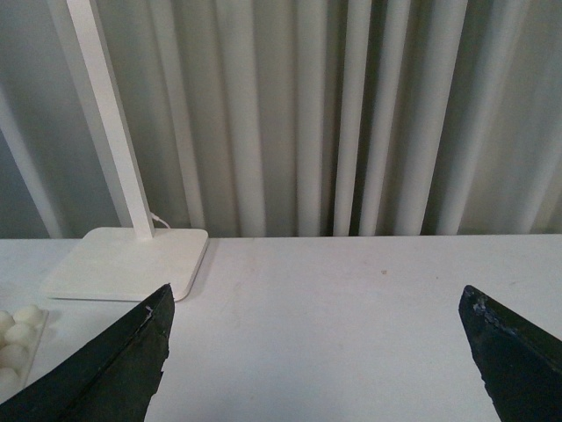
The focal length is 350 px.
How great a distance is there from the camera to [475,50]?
48.0 cm

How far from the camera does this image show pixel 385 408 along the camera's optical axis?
333mm

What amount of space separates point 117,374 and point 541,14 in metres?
0.632

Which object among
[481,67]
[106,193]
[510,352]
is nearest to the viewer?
[510,352]

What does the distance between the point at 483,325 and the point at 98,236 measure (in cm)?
61.3

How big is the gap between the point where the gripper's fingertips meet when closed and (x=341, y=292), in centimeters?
39.7

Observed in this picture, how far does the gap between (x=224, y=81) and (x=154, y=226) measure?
0.934 feet

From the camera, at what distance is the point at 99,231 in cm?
59.6

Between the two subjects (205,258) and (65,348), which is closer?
(65,348)

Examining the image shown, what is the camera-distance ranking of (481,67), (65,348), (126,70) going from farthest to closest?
(126,70) > (481,67) > (65,348)

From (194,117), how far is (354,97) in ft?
0.823

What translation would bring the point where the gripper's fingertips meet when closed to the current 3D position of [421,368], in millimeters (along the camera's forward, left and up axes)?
(270, -141, -141)

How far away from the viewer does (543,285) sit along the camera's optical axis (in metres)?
0.486

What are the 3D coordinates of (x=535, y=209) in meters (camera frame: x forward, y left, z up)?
(0.594, -0.435, 0.010)

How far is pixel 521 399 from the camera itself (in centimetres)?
7.8

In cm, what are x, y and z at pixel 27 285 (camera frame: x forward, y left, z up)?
(50.2, 36.8, -10.1)

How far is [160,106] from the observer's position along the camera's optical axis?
55.6cm

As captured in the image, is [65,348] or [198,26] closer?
[65,348]

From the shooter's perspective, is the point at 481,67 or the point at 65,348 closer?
the point at 65,348

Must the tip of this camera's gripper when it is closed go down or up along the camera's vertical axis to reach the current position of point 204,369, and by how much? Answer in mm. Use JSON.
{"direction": "down", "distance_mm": 144}

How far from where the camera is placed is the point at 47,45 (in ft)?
1.685

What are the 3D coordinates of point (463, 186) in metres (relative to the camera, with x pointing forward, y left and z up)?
(0.565, -0.295, 0.046)

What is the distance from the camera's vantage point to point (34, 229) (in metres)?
0.666

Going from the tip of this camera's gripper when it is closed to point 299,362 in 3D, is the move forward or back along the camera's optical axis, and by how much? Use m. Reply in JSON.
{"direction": "forward", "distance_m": 0.281}

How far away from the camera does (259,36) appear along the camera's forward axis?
493 millimetres

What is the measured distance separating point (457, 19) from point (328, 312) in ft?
1.329

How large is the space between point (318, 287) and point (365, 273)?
0.262ft
